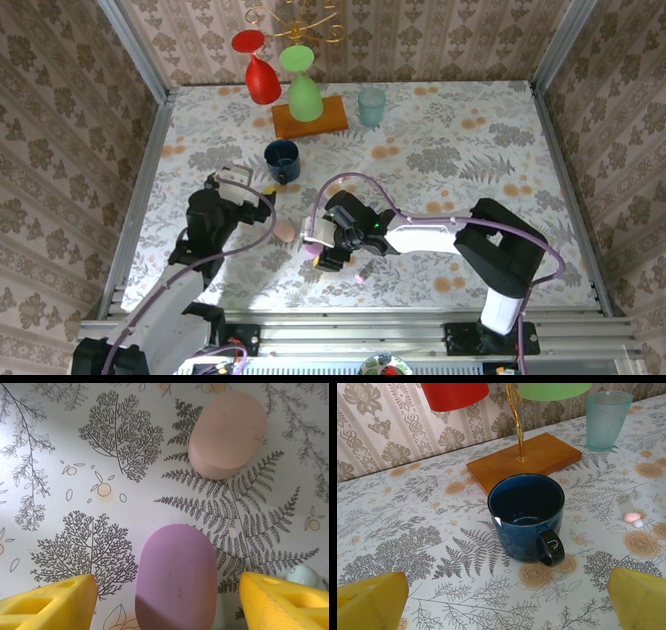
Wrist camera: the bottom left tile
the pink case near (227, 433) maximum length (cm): 6.0
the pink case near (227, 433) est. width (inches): 1.6
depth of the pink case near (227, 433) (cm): 12.0
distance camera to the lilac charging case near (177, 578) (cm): 9.9
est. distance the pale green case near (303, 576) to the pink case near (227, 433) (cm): 9.4
